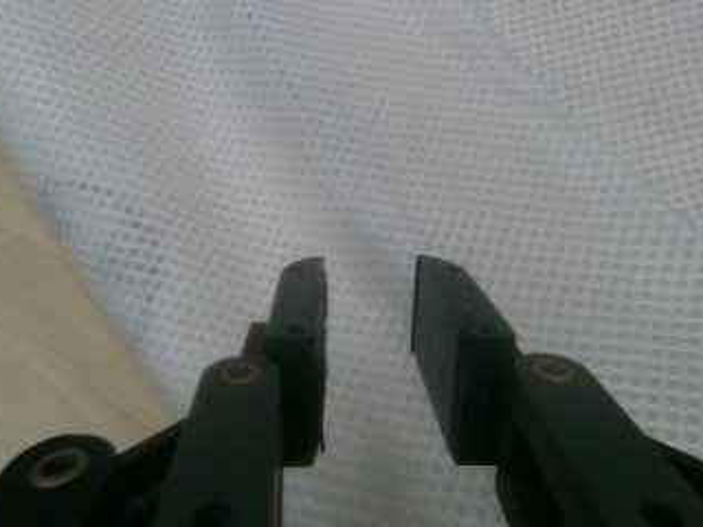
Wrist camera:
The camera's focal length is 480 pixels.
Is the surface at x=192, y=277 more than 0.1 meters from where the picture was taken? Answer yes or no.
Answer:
Yes.
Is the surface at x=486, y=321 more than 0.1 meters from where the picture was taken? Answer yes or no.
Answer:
No.
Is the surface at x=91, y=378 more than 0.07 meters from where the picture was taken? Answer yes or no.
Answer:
Yes.
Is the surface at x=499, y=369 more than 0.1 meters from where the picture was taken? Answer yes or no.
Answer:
No.
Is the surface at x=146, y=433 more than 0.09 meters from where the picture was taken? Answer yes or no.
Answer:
Yes.
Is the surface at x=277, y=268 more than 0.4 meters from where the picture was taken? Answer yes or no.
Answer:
No.
